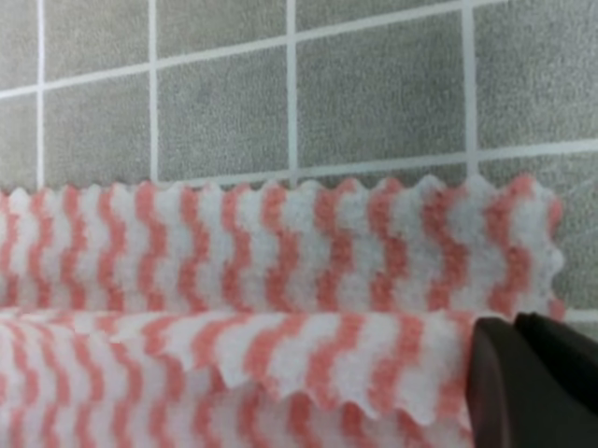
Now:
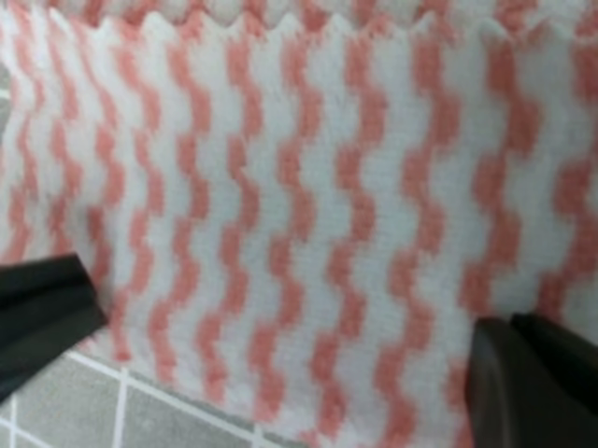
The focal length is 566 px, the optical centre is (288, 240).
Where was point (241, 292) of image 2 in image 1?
[120, 427]
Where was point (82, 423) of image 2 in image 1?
out of view
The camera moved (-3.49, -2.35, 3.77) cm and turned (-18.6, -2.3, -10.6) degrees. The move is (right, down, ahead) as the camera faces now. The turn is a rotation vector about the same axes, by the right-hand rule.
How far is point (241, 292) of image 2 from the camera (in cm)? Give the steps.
Same point in image 1: (120, 427)
Lens distortion: small
Without the rotation = (120, 427) rotated by (18.6, 2.3, 10.6) degrees = (138, 207)
Parallax in x = 138 - 241 = -103 px
Pixels from centre = 138 - 288 = -150 px
Depth = (focal length * move right - pixels from centre * move ahead) / parallax = (566 * (-3.49) - (-150) * 3.77) / (-103) = (-1975.34 - (-565.5)) / (-103) = -1409.84 / (-103) = 13.7 cm
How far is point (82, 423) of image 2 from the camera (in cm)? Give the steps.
Same point in image 1: out of view, so can't triangulate
Depth: about 18.9 cm
